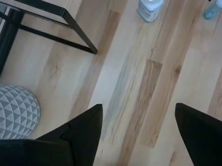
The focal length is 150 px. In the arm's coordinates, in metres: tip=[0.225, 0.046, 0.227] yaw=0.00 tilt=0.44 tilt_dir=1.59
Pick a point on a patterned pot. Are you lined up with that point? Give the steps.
Patterned pot: pixel (3, 110)
Spot straight below the gripper: (130, 102)
Offset right in the image ≈ -0.212 m
Offset up in the image ≈ -0.010 m
Image right, in the arm's axes = (cos(yaw), sin(yaw)) = (cos(0.00), sin(0.00)) = (1.000, 0.000)
Image up, in the arm's axes = (-sin(yaw), cos(yaw)) = (0.000, 1.000)
Move = offset right · image right + offset up · image up = -0.212 · (1.000, 0.000) + (-0.010) · (0.000, 1.000) = (-0.212, -0.010) m
Goal = tip + move = (0.225, 0.046) + (-0.212, -0.010) = (0.013, 0.036) m
Distance to move = √((-0.212)² + (-0.010)²) = 0.212 m
Lined up (within 0.02 m)? 0.212 ≥ 0.02, so no
